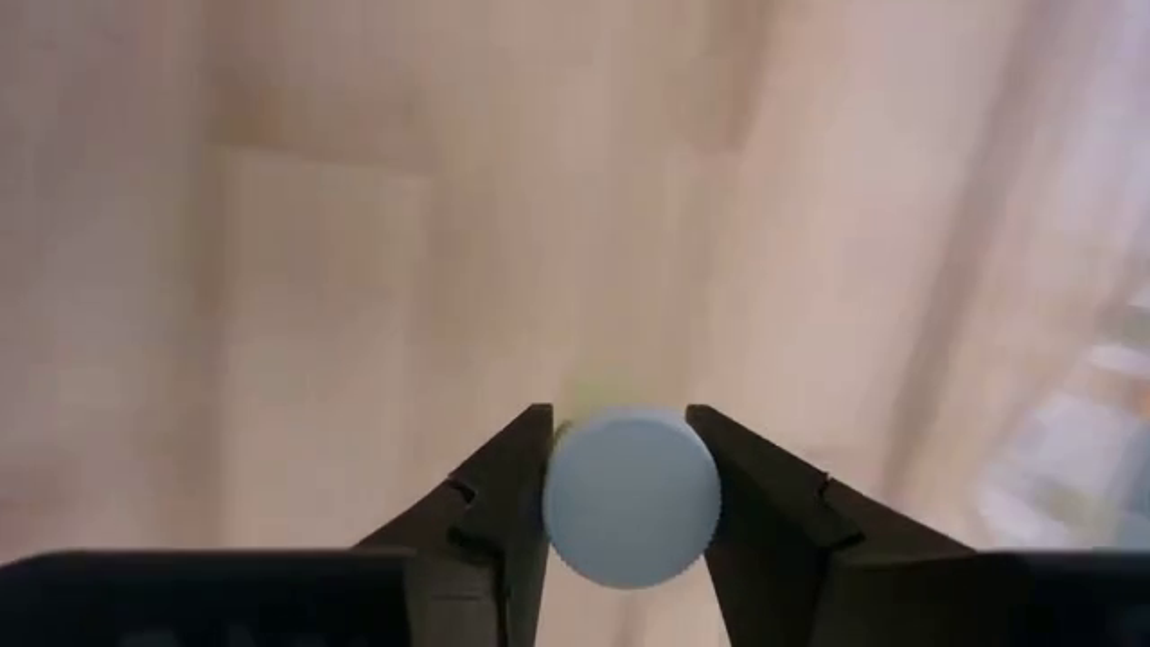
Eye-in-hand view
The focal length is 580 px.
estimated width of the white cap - 2.5 cm
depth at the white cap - 8.1 cm
